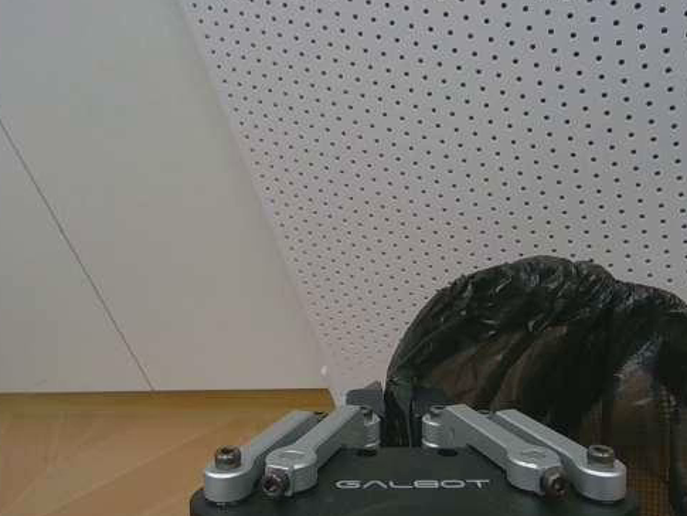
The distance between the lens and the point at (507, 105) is 51 centimetres.
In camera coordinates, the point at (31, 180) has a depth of 88 centimetres.
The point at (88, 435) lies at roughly 110 centimetres from the camera.
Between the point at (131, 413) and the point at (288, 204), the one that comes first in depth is the point at (288, 204).
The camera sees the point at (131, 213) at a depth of 83 centimetres.
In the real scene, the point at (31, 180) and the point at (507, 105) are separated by 73 centimetres, point to point.
